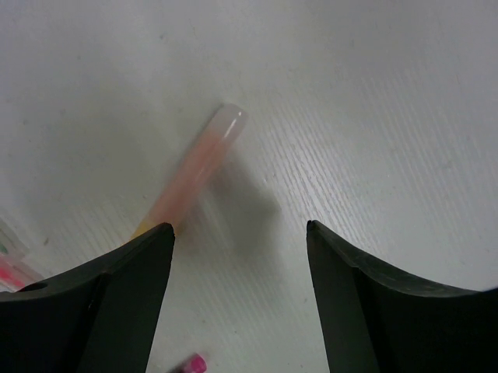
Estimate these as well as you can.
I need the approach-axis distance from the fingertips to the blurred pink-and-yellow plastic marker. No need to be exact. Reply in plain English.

Still 4 cm.

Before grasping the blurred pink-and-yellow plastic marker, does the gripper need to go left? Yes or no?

yes

